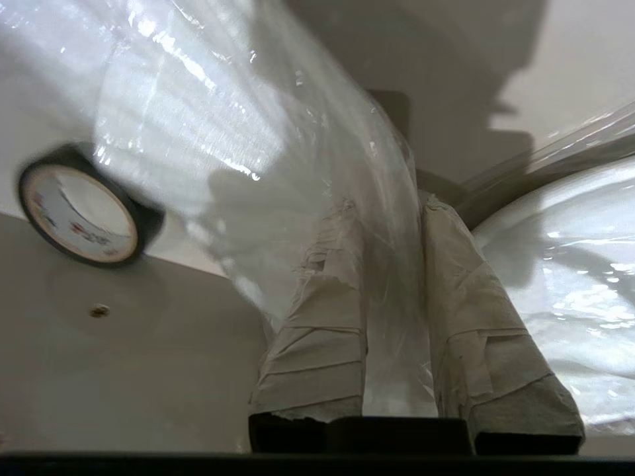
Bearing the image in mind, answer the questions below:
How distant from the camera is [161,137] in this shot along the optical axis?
0.18m

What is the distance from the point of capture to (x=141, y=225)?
20.9 centimetres

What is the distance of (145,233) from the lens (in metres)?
0.21

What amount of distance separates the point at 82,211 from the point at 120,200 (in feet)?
0.10

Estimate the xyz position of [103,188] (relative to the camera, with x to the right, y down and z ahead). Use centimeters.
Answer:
(-9.3, -2.2, 19.4)

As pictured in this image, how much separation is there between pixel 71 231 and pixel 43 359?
60 millimetres

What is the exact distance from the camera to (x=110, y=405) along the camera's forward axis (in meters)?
0.20

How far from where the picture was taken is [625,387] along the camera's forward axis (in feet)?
0.60

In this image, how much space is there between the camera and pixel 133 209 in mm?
202

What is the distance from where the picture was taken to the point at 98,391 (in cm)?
19.8

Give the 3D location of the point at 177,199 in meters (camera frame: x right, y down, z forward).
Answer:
(-0.060, -0.017, 0.189)

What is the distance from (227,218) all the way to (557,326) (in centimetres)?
14.9

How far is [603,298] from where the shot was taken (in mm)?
168
